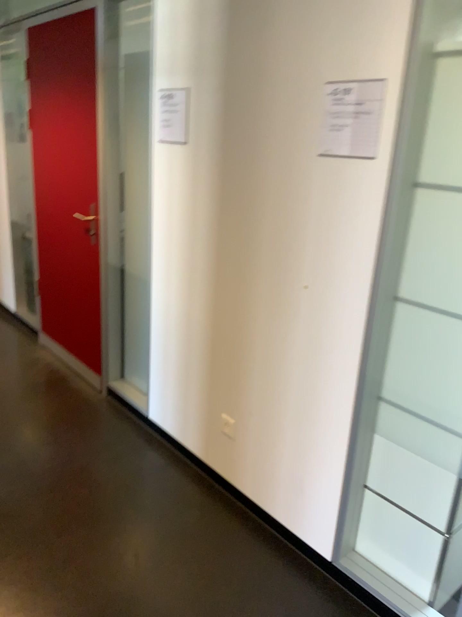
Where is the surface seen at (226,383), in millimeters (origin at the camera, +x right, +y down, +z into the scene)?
(-17, 352, 2232)

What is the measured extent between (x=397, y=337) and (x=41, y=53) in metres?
2.78

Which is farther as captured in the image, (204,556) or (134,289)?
(134,289)

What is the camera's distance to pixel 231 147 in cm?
198

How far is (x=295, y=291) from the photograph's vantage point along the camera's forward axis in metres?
1.83

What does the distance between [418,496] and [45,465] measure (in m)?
1.64

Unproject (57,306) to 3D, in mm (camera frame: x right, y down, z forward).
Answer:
(-1196, 30, 3576)

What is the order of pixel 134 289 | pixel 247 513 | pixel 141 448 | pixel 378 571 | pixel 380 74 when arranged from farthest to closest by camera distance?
pixel 134 289 > pixel 141 448 > pixel 247 513 > pixel 378 571 > pixel 380 74

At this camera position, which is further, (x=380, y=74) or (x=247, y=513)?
(x=247, y=513)

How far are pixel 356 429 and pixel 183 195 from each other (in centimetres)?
123

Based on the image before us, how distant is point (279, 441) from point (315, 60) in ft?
4.47

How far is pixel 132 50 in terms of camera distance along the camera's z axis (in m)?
2.58

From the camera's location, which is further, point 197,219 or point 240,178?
point 197,219

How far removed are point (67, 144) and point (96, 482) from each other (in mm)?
1963

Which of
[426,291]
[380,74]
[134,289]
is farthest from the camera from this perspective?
[134,289]

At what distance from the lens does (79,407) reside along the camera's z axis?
290 centimetres

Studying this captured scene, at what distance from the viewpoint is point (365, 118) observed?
1.50 metres

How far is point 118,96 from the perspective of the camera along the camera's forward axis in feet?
8.73

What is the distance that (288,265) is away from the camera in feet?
6.02

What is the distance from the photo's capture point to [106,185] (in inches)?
109

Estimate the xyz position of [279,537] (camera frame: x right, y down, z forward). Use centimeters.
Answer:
(20, 94, 206)

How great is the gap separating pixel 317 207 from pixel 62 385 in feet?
6.91

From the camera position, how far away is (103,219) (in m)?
2.84
